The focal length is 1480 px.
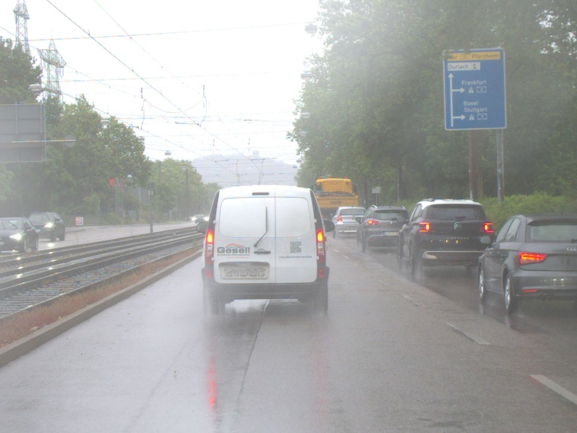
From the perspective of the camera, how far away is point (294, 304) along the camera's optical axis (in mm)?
19954

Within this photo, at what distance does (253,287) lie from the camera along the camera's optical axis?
63.7ft

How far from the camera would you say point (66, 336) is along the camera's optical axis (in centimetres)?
1684

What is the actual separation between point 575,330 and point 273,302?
3983mm

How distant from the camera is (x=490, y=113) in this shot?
6313cm

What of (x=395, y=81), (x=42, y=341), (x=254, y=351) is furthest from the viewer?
(x=395, y=81)

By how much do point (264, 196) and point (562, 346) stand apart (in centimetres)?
442

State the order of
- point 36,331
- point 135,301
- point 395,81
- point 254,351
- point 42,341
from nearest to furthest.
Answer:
point 42,341
point 36,331
point 254,351
point 135,301
point 395,81

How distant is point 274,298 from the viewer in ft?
63.3

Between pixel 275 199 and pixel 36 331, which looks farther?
pixel 275 199

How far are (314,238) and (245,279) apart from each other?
3.44 ft

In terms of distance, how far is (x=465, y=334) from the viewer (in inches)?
697

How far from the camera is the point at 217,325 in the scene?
1885 cm

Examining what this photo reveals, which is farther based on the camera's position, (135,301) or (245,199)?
(135,301)

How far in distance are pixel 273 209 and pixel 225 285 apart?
117 cm

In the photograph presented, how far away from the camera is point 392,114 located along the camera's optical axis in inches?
2915

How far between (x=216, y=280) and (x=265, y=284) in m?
0.67

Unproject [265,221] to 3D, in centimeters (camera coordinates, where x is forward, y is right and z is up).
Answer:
(1938, -31, -6)

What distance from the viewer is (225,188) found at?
1946 cm

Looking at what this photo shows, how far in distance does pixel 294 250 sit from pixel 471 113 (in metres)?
44.8

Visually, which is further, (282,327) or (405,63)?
(405,63)

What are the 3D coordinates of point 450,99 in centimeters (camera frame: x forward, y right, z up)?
(6330, 691, 497)

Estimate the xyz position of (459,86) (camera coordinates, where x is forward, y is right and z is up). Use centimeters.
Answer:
(6325, 731, 553)
